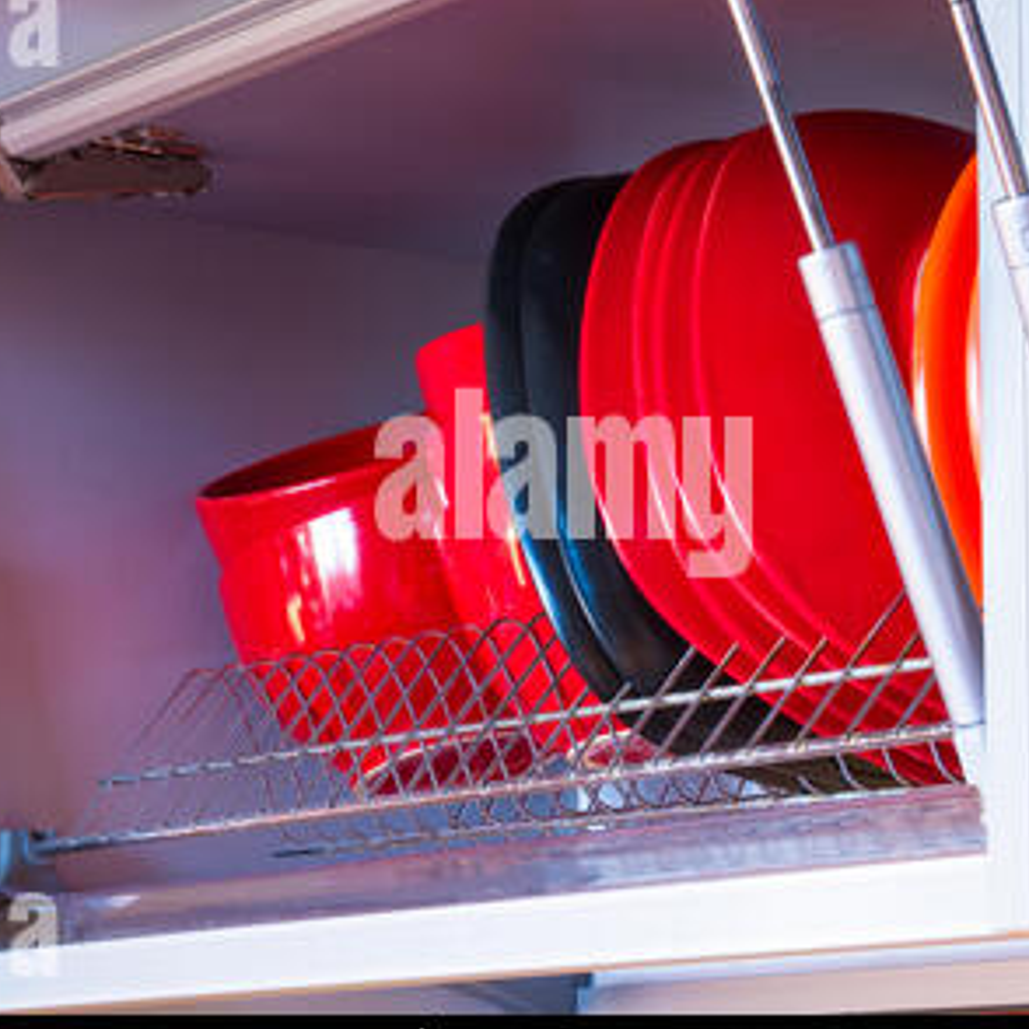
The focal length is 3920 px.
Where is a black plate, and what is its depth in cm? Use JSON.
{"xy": [589, 537], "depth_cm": 157.6}
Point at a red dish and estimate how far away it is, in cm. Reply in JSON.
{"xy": [796, 372], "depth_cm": 154.3}
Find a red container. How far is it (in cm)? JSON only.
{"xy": [341, 610], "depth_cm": 178.3}
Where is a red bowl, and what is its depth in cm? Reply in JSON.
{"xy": [495, 554], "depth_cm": 168.3}
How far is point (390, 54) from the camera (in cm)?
167.5
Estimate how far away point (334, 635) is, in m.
1.78
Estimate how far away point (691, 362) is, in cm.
155.0
